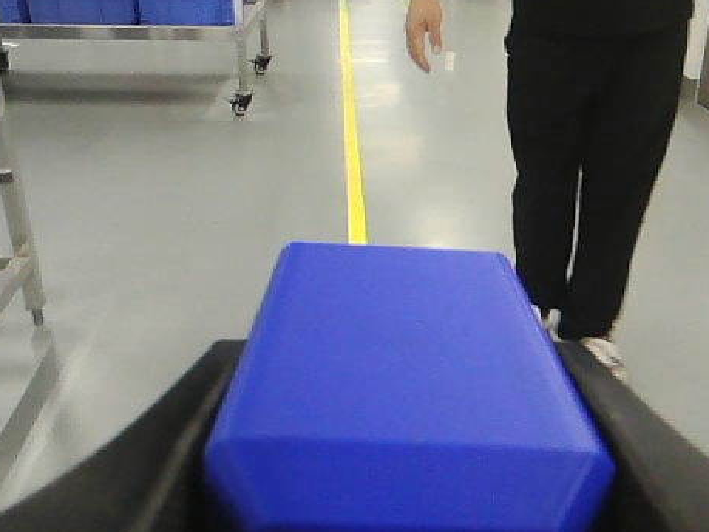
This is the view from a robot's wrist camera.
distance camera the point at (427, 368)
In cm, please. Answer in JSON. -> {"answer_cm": 9.7}
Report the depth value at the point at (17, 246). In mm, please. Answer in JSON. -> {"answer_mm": 1833}
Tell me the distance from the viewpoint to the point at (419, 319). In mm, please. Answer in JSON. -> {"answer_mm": 108}
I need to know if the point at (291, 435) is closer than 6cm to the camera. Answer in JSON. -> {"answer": false}
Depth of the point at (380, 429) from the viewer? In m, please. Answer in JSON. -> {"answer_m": 0.086}
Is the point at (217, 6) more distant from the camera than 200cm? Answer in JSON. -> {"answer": true}
